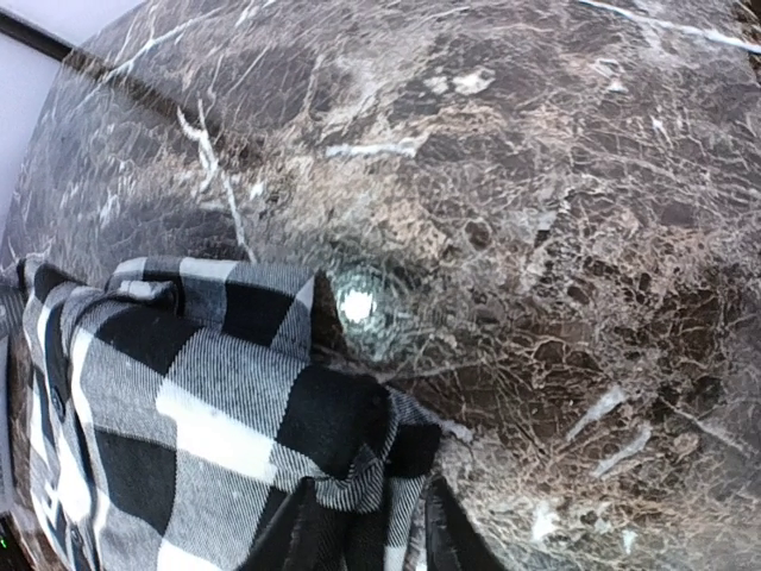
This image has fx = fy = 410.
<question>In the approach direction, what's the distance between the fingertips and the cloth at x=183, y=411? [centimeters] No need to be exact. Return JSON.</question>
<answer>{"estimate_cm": 2}</answer>
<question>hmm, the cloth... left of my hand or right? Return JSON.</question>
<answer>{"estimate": "left"}</answer>
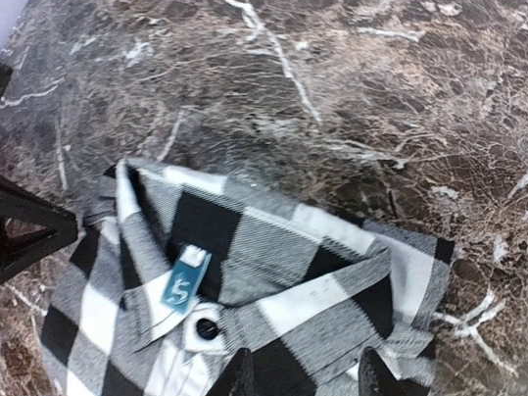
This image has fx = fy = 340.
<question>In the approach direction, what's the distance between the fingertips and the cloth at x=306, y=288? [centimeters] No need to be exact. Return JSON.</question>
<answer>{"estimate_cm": 6}</answer>
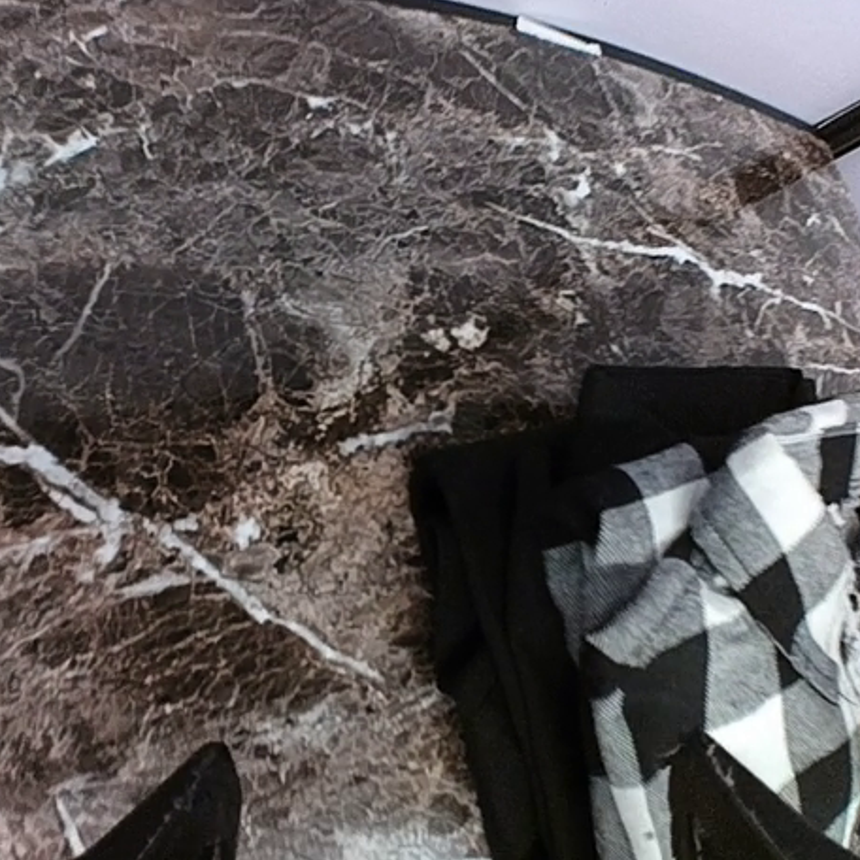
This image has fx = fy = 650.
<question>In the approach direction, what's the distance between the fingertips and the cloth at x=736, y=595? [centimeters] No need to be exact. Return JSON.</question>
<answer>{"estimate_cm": 9}</answer>
